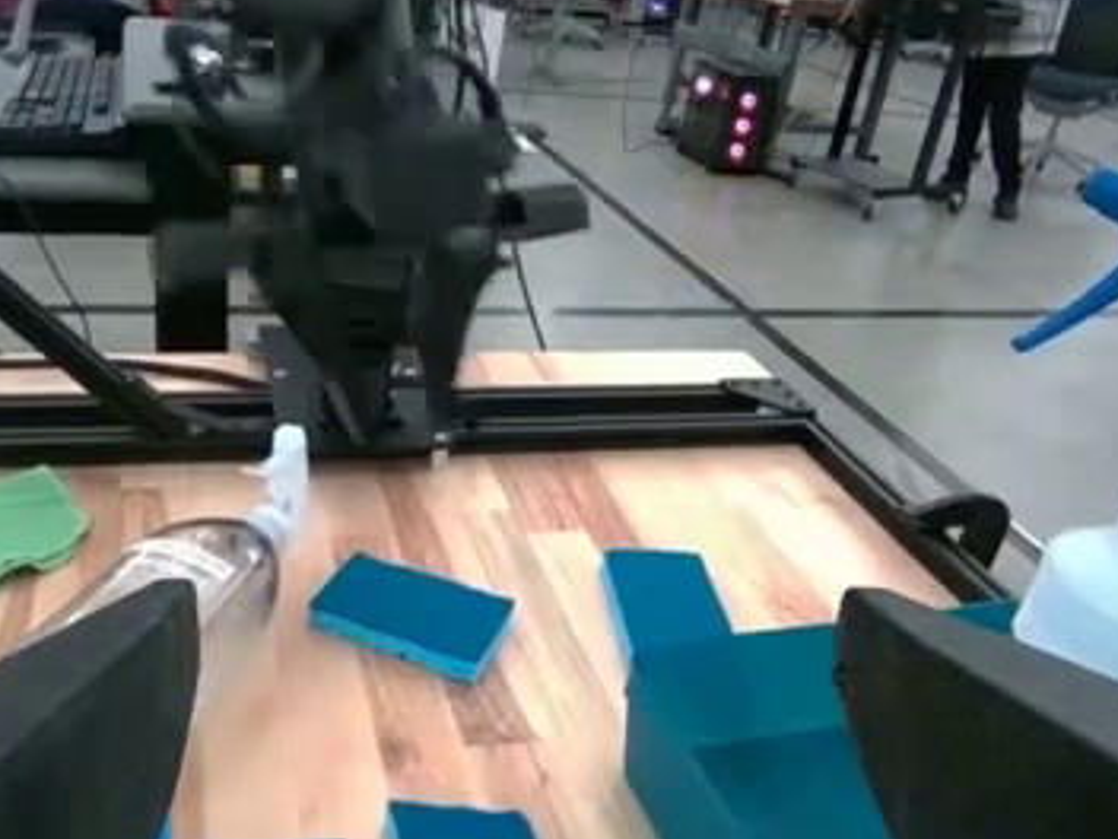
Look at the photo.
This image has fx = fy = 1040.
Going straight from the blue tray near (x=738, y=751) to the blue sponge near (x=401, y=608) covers 200 mm.
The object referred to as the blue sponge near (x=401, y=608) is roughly 109 mm long.
